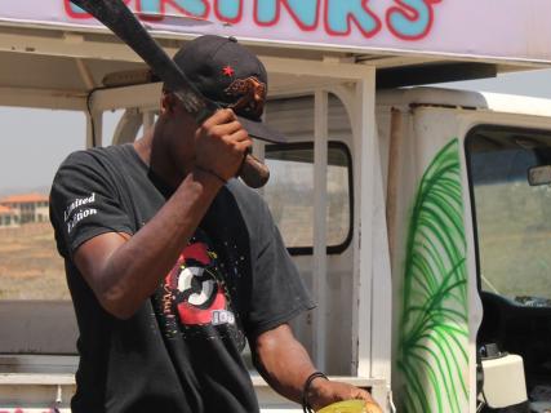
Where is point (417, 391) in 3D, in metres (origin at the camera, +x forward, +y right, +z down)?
(4.86, 0.41, 0.54)

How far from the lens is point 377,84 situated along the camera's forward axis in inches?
202

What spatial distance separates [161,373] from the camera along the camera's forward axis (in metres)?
2.85

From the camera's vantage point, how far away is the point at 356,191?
196 inches

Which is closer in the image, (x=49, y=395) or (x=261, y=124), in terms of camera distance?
(x=261, y=124)

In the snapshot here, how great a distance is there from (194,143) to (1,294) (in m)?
27.6

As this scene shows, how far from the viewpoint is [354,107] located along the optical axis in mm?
4862

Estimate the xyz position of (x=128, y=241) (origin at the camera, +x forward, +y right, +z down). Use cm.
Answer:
(268, -23, 6)

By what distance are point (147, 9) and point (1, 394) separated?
1.05 meters

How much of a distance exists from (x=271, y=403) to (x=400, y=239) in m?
0.71

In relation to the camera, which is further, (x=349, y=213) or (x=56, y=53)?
(x=349, y=213)

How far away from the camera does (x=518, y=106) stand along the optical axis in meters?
5.16

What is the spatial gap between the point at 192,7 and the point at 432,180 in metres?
0.99

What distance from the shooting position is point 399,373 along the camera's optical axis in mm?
4949

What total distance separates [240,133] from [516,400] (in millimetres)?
2726

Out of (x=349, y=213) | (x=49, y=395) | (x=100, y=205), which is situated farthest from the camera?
(x=349, y=213)

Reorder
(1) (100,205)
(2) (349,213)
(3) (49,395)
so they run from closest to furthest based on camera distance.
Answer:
1. (1) (100,205)
2. (3) (49,395)
3. (2) (349,213)

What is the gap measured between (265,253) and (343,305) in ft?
6.95

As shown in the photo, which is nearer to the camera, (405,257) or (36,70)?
(405,257)

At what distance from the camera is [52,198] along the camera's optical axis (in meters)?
2.90

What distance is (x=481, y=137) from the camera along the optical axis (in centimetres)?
576

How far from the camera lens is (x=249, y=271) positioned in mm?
3032

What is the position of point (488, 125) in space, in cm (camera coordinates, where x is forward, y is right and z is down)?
(512, 65, -25)
